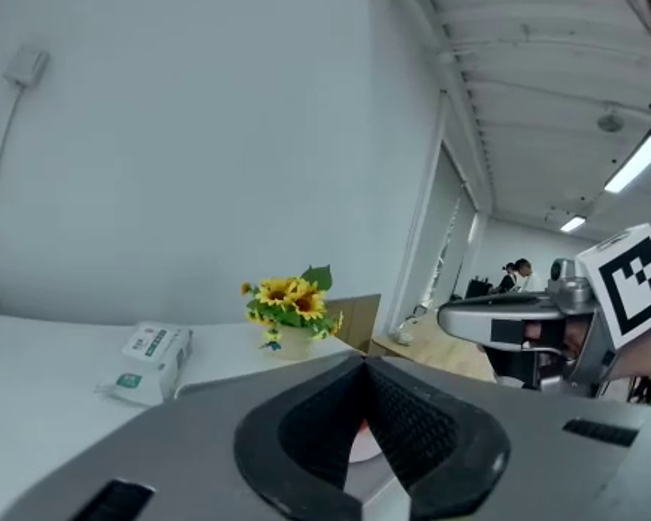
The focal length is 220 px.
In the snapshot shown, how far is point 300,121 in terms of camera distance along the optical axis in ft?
2.323

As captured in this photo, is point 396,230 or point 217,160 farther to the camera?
point 396,230

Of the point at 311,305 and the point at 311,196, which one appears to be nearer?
the point at 311,305

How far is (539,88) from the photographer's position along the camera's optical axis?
1028 millimetres

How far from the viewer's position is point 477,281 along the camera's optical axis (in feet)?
13.571

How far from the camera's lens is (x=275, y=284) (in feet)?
1.599

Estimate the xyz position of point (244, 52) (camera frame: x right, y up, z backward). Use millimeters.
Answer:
(-255, 591, -498)

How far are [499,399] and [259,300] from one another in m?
0.465

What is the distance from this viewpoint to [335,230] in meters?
0.989

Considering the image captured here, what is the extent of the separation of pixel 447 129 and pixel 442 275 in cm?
218.7

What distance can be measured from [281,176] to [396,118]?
2.713ft

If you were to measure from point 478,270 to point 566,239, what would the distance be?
2.164 meters

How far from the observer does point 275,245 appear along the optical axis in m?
0.791

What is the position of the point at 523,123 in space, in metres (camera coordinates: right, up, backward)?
(1.924, 1.375, -1.500)

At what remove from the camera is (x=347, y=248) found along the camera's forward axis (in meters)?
1.086

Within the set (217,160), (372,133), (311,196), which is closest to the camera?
(217,160)

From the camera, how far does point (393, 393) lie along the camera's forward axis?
8.1 centimetres

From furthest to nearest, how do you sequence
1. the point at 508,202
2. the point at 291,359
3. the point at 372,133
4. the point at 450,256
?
the point at 508,202, the point at 450,256, the point at 372,133, the point at 291,359

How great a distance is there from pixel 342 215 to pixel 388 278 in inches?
28.01

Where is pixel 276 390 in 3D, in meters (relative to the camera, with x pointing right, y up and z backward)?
(-0.019, -0.047, -0.077)

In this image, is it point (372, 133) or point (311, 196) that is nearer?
point (311, 196)

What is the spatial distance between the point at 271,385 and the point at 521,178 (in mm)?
4044

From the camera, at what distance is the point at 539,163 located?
1958mm
